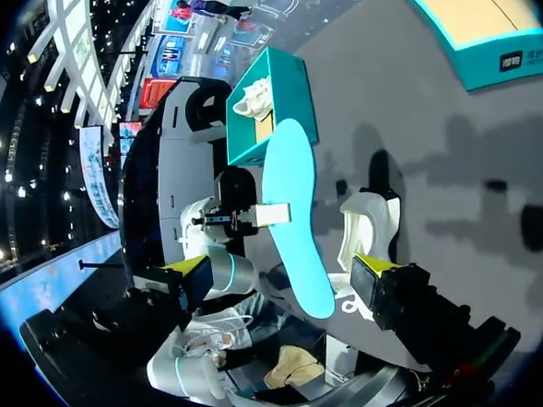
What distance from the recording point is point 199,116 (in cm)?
250.0

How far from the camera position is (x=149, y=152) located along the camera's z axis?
222.7 cm

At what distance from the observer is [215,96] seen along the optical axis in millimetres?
2613

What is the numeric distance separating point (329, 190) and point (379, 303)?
1.465 feet

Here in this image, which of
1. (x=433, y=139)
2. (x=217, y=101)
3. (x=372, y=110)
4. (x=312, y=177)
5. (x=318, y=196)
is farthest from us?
(x=217, y=101)

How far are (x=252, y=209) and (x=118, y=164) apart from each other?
20.218 feet

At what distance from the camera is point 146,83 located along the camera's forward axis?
4.680 m

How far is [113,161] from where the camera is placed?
14.047 ft

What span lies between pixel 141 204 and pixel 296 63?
8.433 ft

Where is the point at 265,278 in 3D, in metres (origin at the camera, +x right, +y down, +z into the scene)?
(-0.033, 0.356, 0.880)

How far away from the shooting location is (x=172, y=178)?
2318 mm

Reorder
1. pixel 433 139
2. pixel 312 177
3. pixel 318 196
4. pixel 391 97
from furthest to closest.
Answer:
1. pixel 318 196
2. pixel 391 97
3. pixel 433 139
4. pixel 312 177

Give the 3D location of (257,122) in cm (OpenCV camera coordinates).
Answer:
(-6.3, -35.5, 80.2)

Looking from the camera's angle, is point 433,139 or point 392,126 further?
point 392,126

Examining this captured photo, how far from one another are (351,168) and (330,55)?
0.337 meters

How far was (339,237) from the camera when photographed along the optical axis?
0.480m

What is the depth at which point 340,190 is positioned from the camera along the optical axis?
46.7 cm

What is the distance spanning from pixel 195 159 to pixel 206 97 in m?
1.007

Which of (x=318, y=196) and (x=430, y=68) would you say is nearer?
(x=430, y=68)

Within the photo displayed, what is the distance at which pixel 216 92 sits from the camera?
2624mm

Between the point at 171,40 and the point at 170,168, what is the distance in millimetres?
6084

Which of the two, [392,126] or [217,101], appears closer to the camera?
[392,126]

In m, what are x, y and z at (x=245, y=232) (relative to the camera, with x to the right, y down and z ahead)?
(-0.041, 0.046, 0.303)
